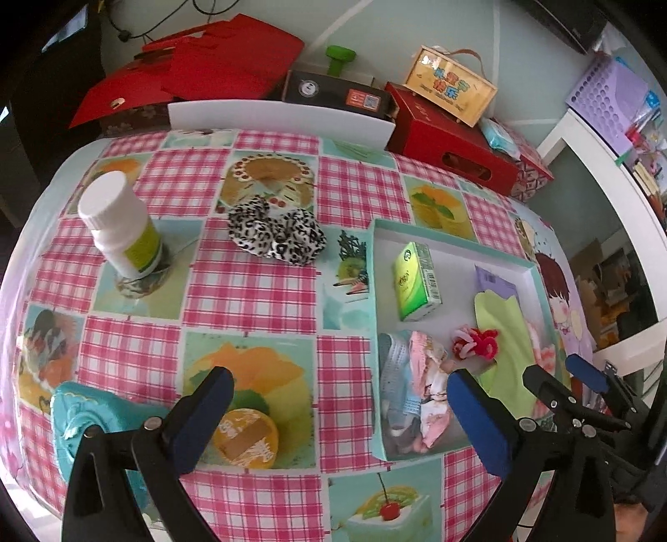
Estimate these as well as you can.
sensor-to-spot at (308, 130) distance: 36 centimetres
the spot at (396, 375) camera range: 20 centimetres
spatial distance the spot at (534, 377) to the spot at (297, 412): 18 centimetres
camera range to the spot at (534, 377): 13 centimetres
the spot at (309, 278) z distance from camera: 24 centimetres
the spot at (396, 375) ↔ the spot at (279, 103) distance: 41 centimetres
